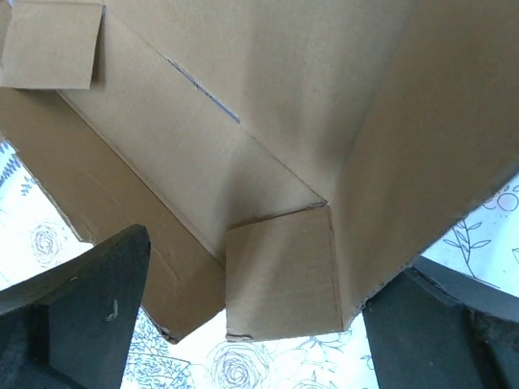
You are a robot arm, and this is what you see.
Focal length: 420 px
Question: Give me the width of the cardboard strip at (x=47, y=61), please.
Answer: 5.0 cm.

Question: Looking at this photo, what's the depth of the cardboard strip at (x=47, y=61)?
Answer: 22.0 cm.

